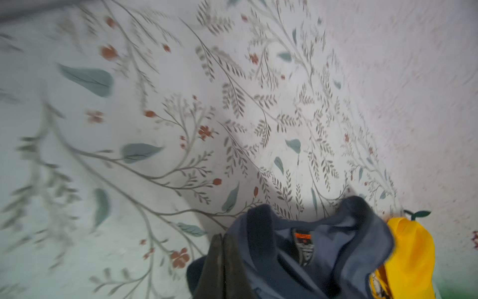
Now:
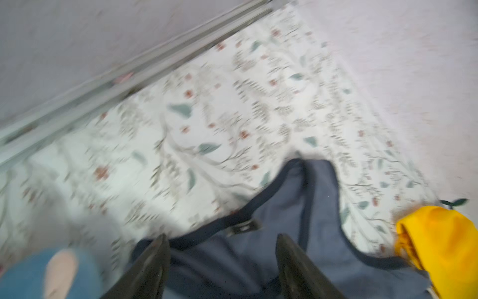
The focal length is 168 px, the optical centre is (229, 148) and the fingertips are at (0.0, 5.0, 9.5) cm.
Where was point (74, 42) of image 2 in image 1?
out of view
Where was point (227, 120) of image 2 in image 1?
[179, 107]
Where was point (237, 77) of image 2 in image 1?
[201, 41]
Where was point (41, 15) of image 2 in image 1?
out of view
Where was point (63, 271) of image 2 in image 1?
out of view
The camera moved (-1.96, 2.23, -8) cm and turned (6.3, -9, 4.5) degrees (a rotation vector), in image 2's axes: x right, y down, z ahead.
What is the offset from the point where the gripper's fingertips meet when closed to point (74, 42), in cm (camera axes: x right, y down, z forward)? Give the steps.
Match in image 1: out of view, so can't triangulate
Depth ≈ 18.2 cm
Right of the camera ≈ -16.8 cm
Down from the camera ≈ -10.8 cm
From the fingertips = (right, down, depth) - fingertips = (-16.8, -10.8, 18.2) - (0.0, 5.0, 9.5) = (-16.8, -15.8, 8.7) cm
Would the fingertips close on that exact spot? no
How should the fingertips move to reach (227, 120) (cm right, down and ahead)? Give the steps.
Match in image 1: (179, 107)
Lens distortion: small
Corrected for the turn = (179, 107) rotated by (-6.3, 9, -4.5) degrees = (205, 130)
Parallax in x = 205 - 227 = -22 px
Pixels from centre = 205 - 229 = -24 px
Depth = (focal length × move right - pixels from centre × move ahead) / parallax = (168 × (-1.96) - (-24) × (-8)) / (-22) = (-329.28 - 192) / (-22) = -521.28 / (-22) = 23.7 cm
Right of the camera ≈ -0.2 cm
Down from the camera ≈ -3.6 cm
From the fingertips = (right, down, depth) - fingertips = (-0.2, -3.6, 23.7) - (0.0, 5.0, 9.5) = (-0.2, -8.6, 14.2) cm
Would the fingertips close on that exact spot? no
